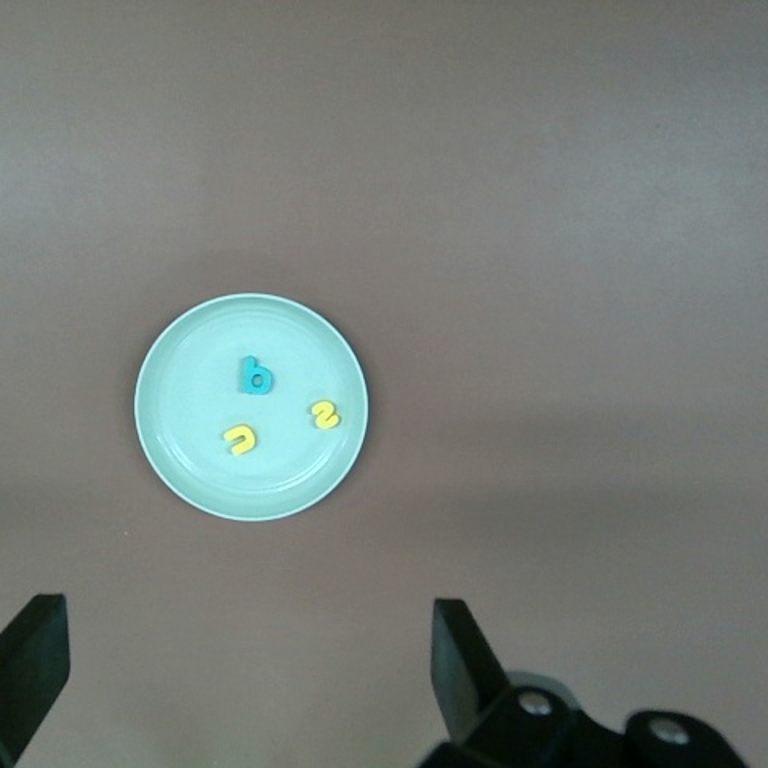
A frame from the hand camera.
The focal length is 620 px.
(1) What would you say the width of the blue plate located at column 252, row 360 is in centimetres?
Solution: 19.9 cm.
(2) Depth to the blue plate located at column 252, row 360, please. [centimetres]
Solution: 53.7 cm.
